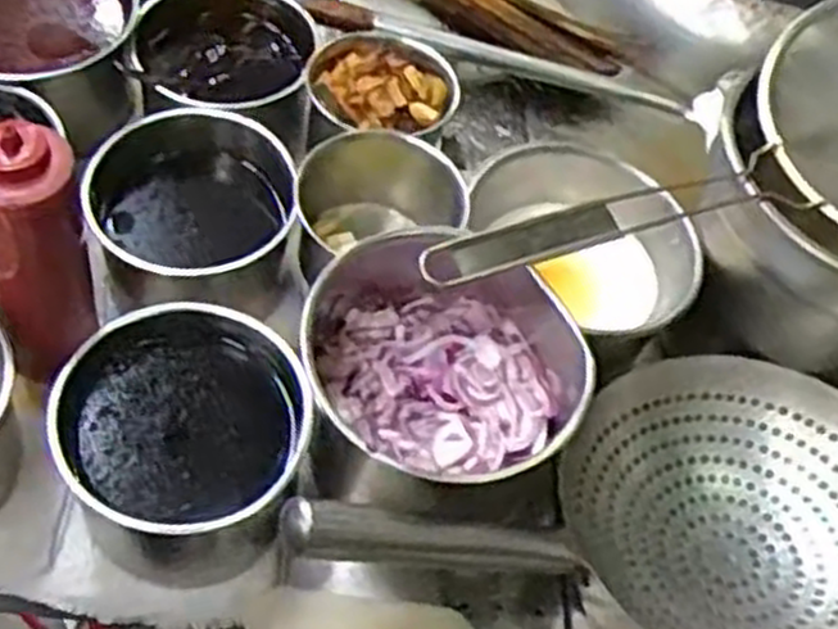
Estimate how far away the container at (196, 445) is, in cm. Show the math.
Edges: (180, 301), (180, 588)
True span ~ 18.9 cm
Apparent span = 588 - 301 = 287 px
Focal length ~ 1030 px
Distance from the camera = focal length * true span / apparent span = 1030 * 18.9 / 287 = 67.8 cm
